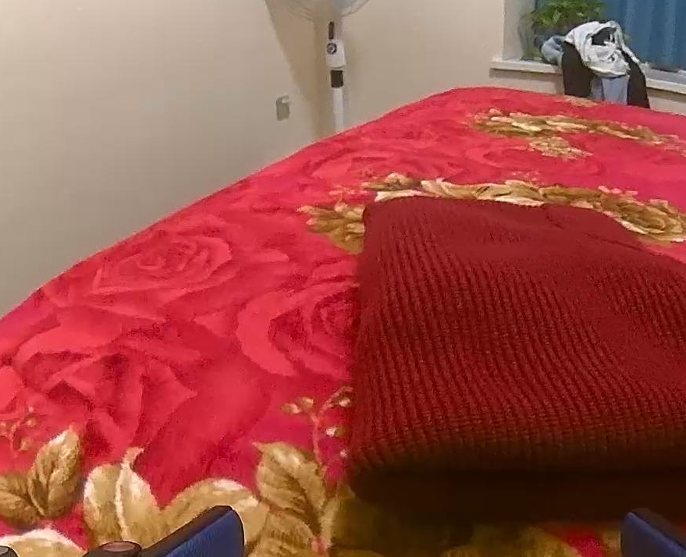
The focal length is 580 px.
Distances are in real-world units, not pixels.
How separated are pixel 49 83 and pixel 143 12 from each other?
1.273 ft

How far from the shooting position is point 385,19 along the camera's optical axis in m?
2.135

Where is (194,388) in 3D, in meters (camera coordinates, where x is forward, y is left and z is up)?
(0.383, 0.102, -0.071)

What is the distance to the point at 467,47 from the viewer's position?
209.3cm

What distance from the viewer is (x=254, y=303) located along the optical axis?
49.0 cm

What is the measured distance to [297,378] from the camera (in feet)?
1.278

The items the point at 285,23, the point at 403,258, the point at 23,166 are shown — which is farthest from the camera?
the point at 285,23

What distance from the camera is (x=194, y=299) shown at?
50.0cm

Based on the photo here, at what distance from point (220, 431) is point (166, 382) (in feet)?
0.225

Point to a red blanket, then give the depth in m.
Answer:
[155, 319], 0.471 m

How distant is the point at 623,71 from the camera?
1.838 m

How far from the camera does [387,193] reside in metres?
0.734

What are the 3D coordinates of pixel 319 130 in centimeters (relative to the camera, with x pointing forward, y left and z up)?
(240.9, 11.0, 62.5)

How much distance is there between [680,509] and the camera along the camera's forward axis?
24.1cm

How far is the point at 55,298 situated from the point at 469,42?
194.5 centimetres

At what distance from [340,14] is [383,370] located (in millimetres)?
2003

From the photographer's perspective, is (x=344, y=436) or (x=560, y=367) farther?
(x=344, y=436)

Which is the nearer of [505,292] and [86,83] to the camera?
[505,292]
